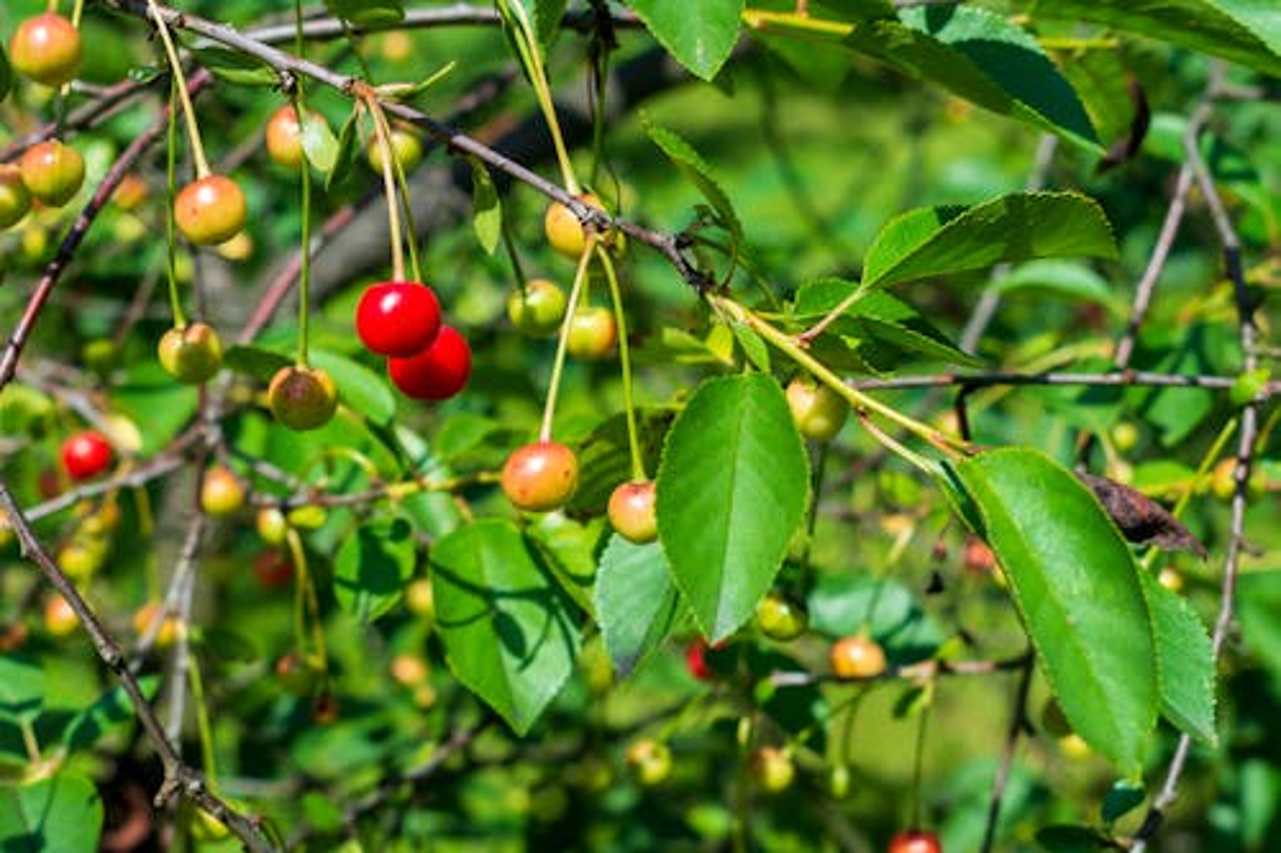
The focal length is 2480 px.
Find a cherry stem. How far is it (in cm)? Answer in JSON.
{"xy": [623, 365], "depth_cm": 45.4}
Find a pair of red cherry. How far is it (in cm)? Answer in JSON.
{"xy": [413, 339], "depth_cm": 46.1}
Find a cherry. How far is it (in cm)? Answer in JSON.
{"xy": [434, 367], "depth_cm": 48.9}
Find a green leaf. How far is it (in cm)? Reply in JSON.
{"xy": [1072, 595], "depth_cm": 42.0}
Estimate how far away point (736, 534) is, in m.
0.429
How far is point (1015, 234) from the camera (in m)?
0.446
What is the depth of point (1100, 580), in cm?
42.1
